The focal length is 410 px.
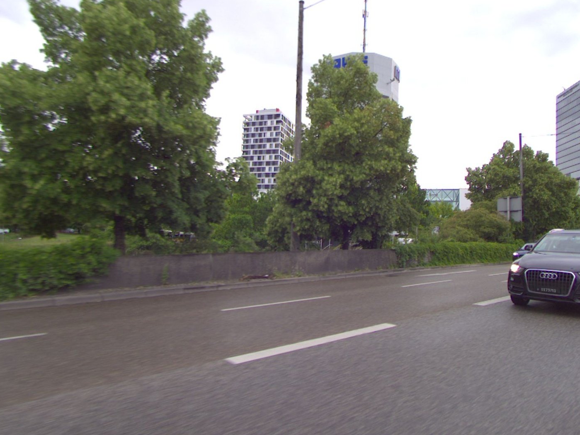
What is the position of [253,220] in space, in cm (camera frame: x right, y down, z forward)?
(-521, 43, 5953)

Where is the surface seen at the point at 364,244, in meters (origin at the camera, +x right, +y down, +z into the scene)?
(3.78, 1.30, 20.83)

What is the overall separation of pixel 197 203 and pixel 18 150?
4831 millimetres

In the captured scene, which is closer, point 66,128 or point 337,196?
point 66,128

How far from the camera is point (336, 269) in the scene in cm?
1585

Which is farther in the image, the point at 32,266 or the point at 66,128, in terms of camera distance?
the point at 66,128

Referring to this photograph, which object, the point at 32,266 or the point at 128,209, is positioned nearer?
the point at 32,266

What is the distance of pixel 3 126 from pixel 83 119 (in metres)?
1.73

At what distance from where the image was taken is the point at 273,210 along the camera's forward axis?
21.0m

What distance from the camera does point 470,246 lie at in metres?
23.0

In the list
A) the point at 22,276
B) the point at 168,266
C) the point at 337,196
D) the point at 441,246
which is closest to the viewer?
the point at 22,276

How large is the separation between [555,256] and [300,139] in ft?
37.8

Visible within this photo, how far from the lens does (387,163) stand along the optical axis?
16.1 meters

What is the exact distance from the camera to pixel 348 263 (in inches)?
642

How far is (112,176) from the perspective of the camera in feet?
34.6

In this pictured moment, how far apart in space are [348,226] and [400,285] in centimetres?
763

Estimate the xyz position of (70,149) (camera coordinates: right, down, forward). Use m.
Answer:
(-5.58, -1.66, 10.60)

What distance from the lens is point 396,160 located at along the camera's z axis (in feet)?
54.1

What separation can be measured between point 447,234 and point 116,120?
67.8 ft

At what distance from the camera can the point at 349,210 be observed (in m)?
16.2

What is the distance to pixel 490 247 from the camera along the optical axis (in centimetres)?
2474

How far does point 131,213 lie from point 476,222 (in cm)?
2460

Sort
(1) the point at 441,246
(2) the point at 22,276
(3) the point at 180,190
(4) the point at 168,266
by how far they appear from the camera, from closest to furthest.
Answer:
(2) the point at 22,276, (4) the point at 168,266, (3) the point at 180,190, (1) the point at 441,246
